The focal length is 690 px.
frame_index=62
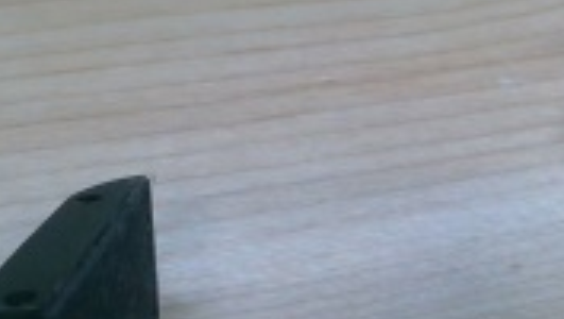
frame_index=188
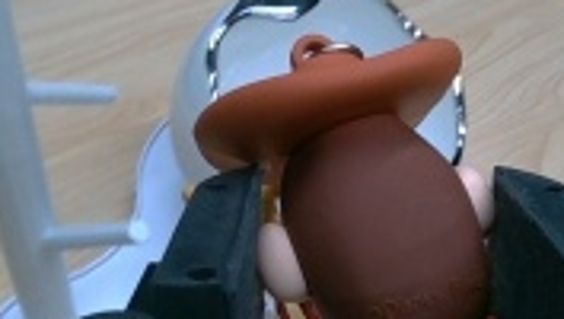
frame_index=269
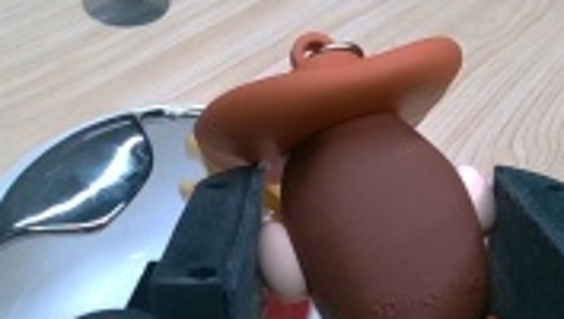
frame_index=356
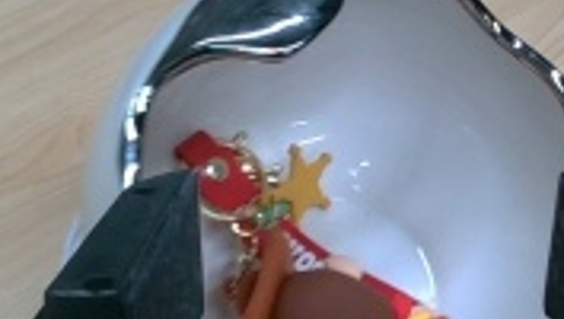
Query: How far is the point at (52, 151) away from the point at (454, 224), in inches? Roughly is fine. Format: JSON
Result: {"result_in": 6}
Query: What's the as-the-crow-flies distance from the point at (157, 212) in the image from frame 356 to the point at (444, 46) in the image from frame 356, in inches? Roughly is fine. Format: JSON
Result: {"result_in": 5}
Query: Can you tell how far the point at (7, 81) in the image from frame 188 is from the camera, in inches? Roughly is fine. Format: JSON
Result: {"result_in": 8}
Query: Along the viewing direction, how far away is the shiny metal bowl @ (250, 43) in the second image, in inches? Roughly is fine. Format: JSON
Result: {"result_in": 12}
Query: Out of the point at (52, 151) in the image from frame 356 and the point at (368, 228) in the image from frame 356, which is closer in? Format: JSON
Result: {"result": "point at (368, 228) in the image from frame 356"}
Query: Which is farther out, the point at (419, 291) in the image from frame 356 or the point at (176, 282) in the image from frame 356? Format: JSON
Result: {"result": "point at (419, 291) in the image from frame 356"}
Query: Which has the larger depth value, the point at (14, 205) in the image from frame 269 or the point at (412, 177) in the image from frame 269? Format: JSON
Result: {"result": "point at (14, 205) in the image from frame 269"}
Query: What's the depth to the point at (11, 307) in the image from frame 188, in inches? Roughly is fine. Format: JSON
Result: {"result_in": 12}
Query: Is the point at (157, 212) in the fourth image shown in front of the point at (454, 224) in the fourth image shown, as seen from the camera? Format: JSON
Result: {"result": true}
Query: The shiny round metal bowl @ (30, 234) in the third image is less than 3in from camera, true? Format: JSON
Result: {"result": false}
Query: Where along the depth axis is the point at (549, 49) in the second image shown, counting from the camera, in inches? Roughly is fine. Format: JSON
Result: {"result_in": 20}
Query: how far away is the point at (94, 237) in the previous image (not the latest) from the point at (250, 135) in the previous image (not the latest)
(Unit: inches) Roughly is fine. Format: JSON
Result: {"result_in": 3}
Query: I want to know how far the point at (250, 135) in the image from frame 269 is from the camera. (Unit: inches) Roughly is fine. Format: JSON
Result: {"result_in": 4}
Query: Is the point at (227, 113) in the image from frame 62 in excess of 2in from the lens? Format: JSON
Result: {"result": true}
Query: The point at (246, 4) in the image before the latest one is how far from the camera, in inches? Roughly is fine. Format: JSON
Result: {"result_in": 16}
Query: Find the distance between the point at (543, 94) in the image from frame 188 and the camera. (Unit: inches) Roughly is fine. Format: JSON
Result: {"result_in": 18}
